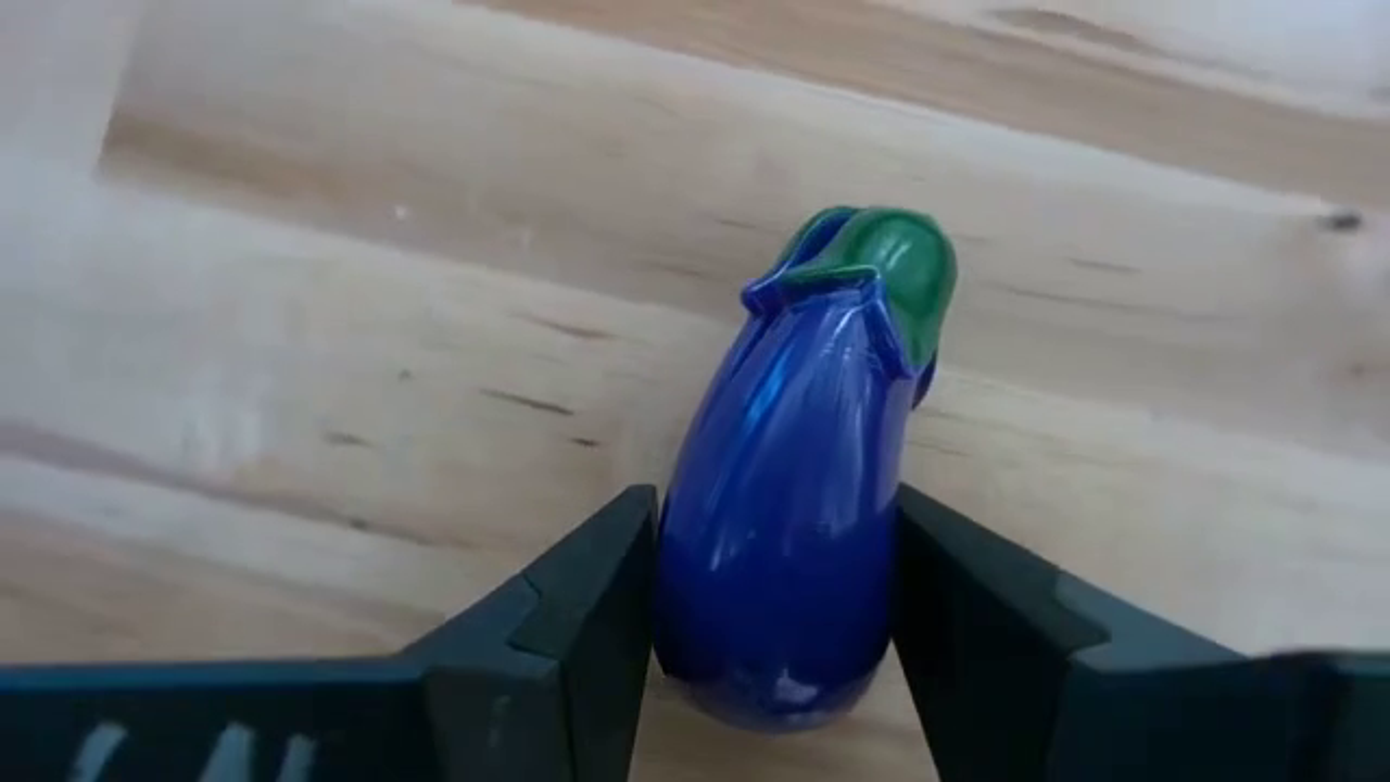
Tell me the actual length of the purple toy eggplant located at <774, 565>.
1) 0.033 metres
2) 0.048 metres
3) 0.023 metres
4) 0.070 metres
4
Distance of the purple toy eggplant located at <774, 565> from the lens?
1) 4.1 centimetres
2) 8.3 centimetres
2
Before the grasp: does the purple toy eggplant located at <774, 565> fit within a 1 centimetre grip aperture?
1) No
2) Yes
1
